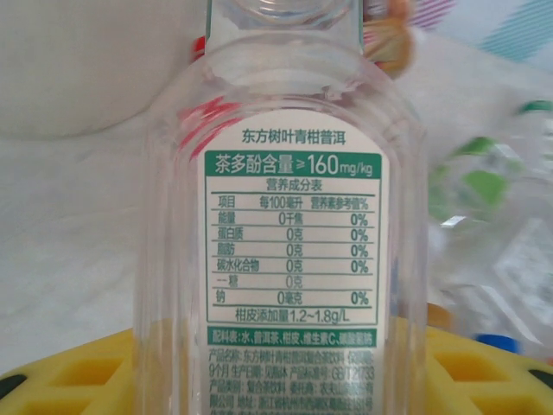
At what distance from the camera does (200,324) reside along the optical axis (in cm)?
6.1

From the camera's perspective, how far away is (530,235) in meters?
0.299

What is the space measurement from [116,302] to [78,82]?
14.3 cm

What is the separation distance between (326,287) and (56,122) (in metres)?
0.247

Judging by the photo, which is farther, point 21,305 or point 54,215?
point 54,215

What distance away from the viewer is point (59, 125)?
0.782ft

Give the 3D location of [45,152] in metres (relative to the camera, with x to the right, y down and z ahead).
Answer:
(-0.167, -0.041, 0.249)

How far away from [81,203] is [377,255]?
24.0cm

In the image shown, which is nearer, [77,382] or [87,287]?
[77,382]

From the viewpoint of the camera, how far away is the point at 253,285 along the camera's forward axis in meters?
0.062

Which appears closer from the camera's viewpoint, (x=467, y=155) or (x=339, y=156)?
(x=339, y=156)

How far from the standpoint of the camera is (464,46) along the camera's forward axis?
481 mm

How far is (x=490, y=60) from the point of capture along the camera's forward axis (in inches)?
19.19

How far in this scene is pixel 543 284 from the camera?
282 millimetres

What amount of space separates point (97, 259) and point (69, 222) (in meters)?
0.033

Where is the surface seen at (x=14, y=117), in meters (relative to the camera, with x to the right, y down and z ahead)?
(-0.168, -0.060, 0.220)

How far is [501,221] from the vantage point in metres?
0.300
